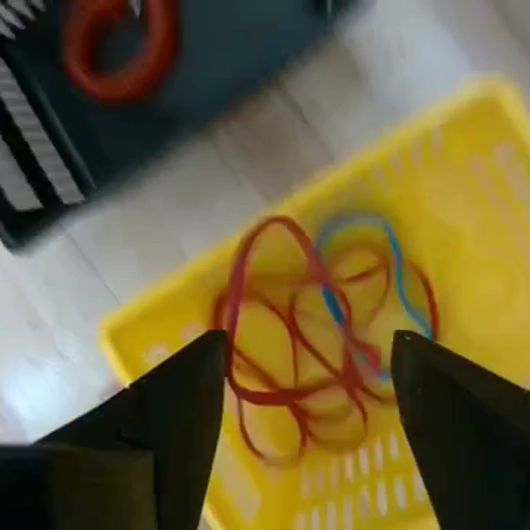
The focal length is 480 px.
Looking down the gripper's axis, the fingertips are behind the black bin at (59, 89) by 13.9 cm.
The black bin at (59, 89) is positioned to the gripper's left.
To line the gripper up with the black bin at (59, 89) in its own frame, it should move 10.6 cm left and 5.6 cm up.
